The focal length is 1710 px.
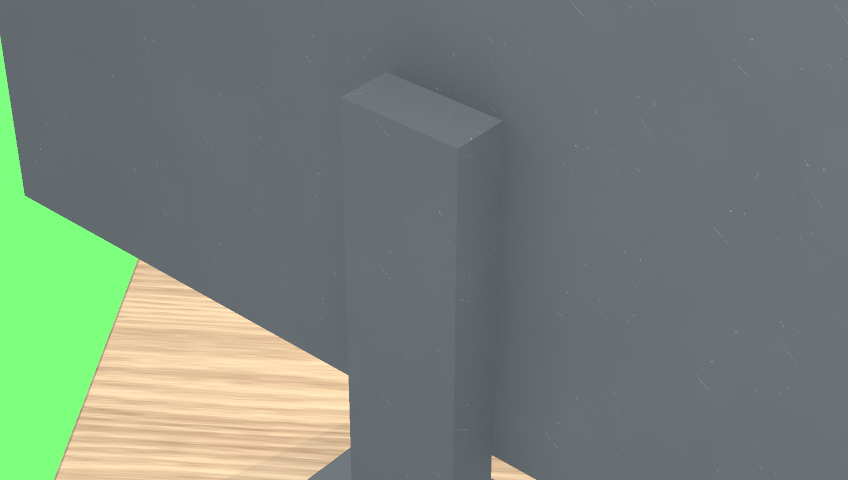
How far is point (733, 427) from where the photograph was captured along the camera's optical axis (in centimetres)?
59.8

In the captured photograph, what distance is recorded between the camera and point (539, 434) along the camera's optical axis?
0.67 metres

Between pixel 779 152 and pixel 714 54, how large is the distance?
1.44 inches

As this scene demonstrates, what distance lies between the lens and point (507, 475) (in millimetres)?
865

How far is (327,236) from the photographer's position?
0.70 metres

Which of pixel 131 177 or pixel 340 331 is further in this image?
pixel 131 177

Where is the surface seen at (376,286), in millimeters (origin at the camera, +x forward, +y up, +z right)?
(653, -18, -18)

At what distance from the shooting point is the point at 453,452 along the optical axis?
2.190 feet

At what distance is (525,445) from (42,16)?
0.972 feet

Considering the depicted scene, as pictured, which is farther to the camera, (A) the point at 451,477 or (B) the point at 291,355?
(B) the point at 291,355

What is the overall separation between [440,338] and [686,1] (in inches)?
6.85

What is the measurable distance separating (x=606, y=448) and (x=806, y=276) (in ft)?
0.43

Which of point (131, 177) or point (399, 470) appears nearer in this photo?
point (399, 470)

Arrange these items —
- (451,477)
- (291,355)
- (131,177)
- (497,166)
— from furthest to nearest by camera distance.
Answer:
1. (291,355)
2. (131,177)
3. (451,477)
4. (497,166)

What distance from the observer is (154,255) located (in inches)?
31.47

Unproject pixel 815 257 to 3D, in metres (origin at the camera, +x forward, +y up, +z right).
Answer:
(0.541, -0.006, 0.124)

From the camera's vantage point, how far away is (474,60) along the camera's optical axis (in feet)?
1.98

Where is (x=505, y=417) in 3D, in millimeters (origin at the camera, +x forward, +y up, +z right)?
(679, -71, 32)

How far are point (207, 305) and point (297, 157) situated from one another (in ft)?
1.01

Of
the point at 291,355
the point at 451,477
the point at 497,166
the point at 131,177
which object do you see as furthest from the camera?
the point at 291,355

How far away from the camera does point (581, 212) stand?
60.1 cm

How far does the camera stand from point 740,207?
552 mm

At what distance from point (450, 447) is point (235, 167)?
0.15 metres
